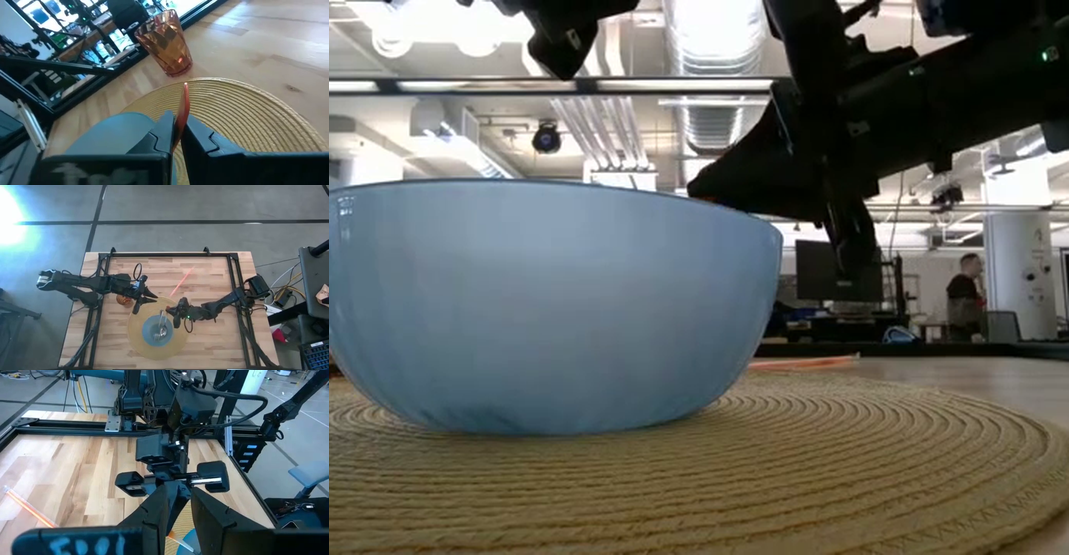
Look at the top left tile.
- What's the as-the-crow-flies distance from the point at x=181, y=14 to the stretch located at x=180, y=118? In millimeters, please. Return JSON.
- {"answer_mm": 563}
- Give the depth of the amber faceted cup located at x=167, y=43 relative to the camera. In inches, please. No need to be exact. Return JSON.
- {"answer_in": 12}
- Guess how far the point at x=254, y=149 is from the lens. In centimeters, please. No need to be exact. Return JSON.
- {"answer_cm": 18}
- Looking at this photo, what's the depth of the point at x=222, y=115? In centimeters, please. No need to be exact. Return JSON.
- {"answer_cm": 23}
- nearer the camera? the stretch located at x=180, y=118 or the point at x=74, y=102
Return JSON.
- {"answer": "stretch located at x=180, y=118"}
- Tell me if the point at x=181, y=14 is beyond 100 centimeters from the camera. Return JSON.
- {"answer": false}
